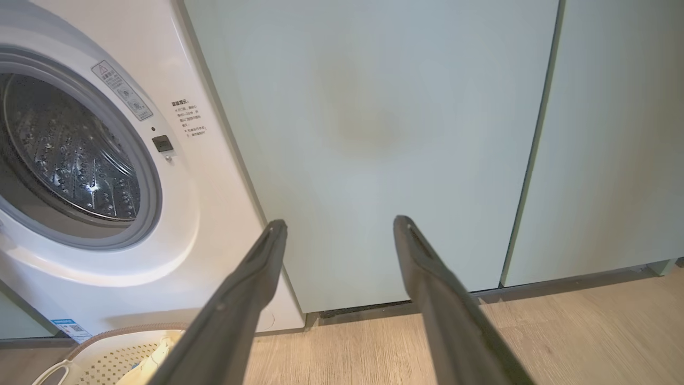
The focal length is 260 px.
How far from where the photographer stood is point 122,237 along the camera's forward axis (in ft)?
1.50

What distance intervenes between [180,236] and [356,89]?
381 mm

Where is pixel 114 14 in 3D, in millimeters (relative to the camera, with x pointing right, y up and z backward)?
(-244, 193, -265)

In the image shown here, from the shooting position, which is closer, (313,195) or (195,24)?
(195,24)

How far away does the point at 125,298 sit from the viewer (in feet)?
1.69

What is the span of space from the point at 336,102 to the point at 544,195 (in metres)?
0.37

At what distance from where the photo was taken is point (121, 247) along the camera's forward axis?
0.47 metres

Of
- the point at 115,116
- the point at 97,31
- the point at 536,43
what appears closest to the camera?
the point at 97,31

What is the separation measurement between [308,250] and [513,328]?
1.556 ft

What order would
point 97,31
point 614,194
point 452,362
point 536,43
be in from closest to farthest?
point 452,362 < point 97,31 < point 536,43 < point 614,194

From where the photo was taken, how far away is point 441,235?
1.486 feet

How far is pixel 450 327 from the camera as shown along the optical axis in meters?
0.07

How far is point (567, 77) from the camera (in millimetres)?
326

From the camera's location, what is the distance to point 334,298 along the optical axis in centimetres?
53.0

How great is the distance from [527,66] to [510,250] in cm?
32.3

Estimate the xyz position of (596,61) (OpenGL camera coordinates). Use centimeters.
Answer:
(32.6, 16.9, -31.6)

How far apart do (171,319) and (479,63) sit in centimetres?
72.0

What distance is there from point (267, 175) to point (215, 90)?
12.6cm

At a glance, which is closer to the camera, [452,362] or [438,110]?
[452,362]

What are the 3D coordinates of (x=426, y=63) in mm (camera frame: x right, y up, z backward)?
(102, 155, -310)

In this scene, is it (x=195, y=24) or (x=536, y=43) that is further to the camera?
(x=536, y=43)

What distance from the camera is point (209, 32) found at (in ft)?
0.92

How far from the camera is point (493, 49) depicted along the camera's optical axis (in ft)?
1.00
